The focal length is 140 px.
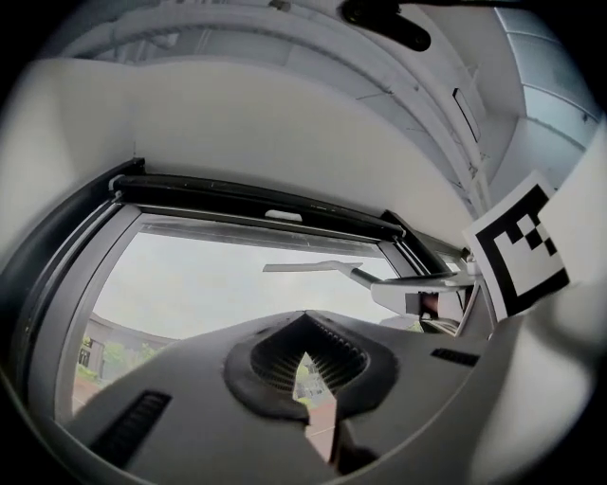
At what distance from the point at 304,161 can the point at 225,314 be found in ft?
1.328

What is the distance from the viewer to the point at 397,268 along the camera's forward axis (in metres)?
0.425

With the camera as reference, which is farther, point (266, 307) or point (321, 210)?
point (321, 210)

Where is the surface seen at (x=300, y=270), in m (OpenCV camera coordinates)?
(-0.010, 0.065, 0.324)

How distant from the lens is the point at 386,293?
0.434ft

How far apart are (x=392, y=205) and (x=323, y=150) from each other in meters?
0.366

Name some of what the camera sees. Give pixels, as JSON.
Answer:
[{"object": "squeegee blade", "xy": [314, 267]}]

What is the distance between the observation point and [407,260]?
0.398 m

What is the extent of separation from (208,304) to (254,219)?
19.0 cm

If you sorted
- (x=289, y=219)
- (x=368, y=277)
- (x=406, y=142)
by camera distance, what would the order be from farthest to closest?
1. (x=406, y=142)
2. (x=289, y=219)
3. (x=368, y=277)

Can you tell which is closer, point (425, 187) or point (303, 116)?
point (303, 116)

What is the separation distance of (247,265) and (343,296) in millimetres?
232

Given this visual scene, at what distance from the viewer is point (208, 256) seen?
27.3 centimetres

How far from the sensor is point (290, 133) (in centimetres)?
30.2

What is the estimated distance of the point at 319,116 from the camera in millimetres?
284

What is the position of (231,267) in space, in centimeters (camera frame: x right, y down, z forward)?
(-15.4, 5.4, 28.3)

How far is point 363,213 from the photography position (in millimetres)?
515

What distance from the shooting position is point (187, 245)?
0.869ft
